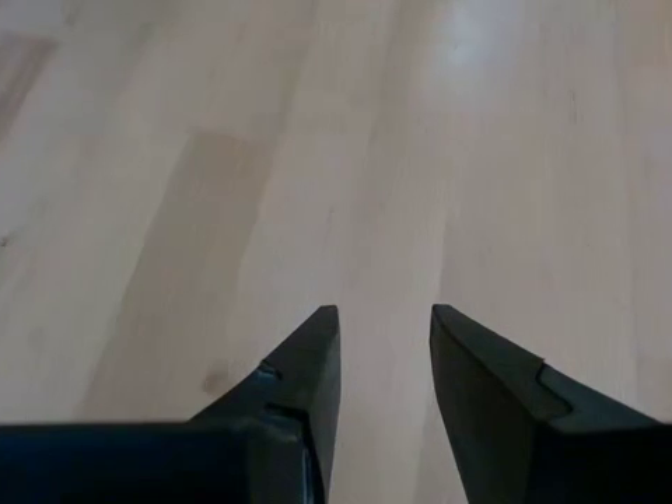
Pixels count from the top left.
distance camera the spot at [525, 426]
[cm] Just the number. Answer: 6.2
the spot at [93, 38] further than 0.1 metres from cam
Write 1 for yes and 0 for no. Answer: 1
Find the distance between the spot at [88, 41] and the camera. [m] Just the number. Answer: 0.265
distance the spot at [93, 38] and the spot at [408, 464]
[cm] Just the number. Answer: 28.4
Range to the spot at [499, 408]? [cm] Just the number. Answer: 7.0
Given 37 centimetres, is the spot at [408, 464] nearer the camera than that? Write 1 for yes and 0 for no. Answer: 1
